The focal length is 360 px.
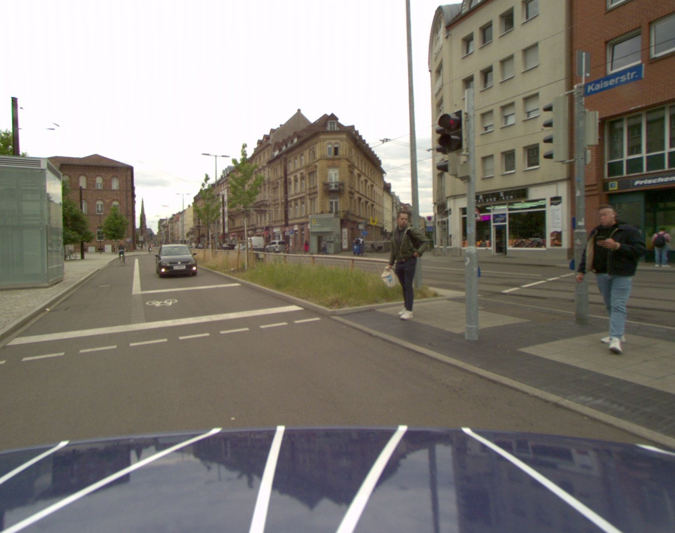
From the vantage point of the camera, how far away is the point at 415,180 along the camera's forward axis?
853cm

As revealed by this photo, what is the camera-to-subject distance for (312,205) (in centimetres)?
4899

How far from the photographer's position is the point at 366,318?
7.34 metres

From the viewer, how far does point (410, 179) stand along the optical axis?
851cm

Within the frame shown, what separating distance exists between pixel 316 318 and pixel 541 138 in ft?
69.9

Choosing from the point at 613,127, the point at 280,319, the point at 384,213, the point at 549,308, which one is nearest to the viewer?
the point at 280,319

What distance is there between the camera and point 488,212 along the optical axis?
3055 centimetres

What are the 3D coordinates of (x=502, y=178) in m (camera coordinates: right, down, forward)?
(10.23, -5.72, 24.87)

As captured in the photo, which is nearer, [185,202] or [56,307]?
[56,307]

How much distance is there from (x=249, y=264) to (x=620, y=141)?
72.8ft

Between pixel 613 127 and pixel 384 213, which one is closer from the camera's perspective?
pixel 613 127

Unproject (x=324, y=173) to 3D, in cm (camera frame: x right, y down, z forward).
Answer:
(-203, -1195, 4587)

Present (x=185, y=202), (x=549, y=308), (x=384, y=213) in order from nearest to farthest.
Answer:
(x=549, y=308) → (x=185, y=202) → (x=384, y=213)

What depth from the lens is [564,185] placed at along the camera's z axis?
21.9 m

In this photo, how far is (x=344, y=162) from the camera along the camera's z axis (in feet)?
151

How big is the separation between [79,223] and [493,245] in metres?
35.8

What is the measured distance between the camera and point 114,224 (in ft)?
166

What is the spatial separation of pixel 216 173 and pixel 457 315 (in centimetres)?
2521

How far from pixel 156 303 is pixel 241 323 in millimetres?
3753

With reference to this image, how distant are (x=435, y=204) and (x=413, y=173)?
86.2 ft

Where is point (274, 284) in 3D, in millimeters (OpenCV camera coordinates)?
(-2027, 546, 10979)

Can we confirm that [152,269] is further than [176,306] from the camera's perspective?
Yes

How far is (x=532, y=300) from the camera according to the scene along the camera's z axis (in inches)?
391
